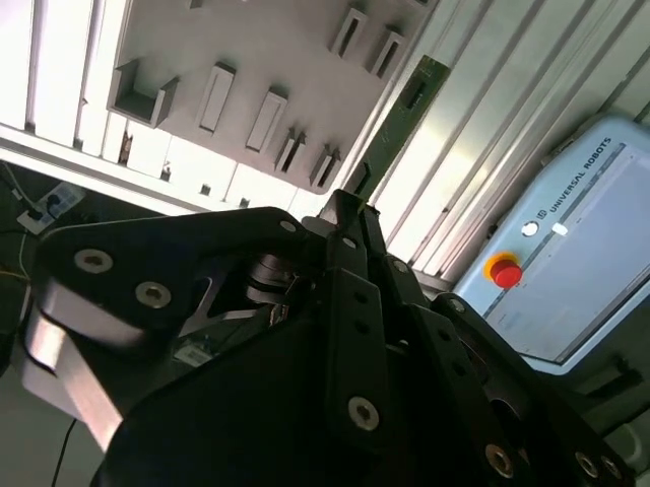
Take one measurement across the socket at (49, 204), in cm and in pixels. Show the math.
Real size ≈ 7.6 cm
Endpoints: (44, 197), (59, 216)
Size in pixels = sqrt((59 - 44)^2 + (216 - 197)^2) = 24 px
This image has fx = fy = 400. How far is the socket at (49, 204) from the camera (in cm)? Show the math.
Depth = focal length * real size / size in pixels = 400 * 7.6 / 24 = 126.7 cm
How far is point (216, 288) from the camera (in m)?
0.10
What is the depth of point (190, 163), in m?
0.38
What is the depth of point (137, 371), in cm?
6.9
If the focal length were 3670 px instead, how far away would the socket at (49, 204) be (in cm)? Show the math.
Depth = focal length * real size / size in pixels = 3670 * 7.6 / 24 = 1162.2 cm
